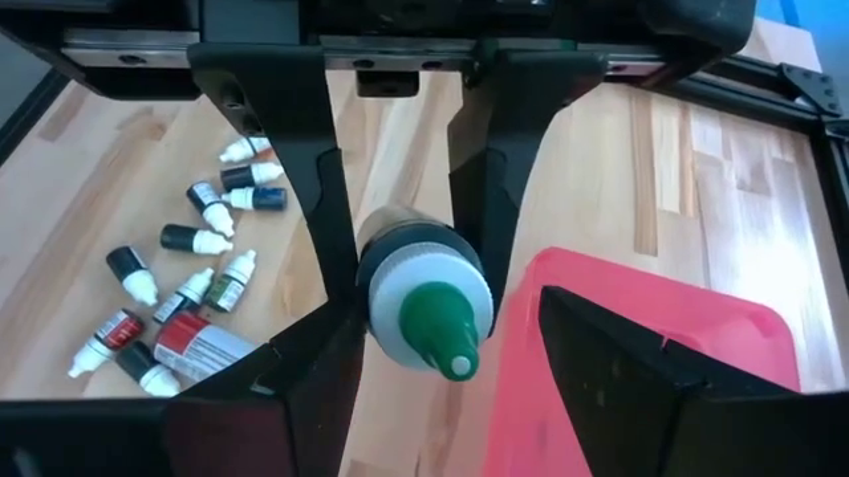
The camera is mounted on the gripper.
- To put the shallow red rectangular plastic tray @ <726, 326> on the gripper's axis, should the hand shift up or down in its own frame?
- Down
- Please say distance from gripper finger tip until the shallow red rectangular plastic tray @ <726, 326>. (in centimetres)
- Around 31.8 centimeters
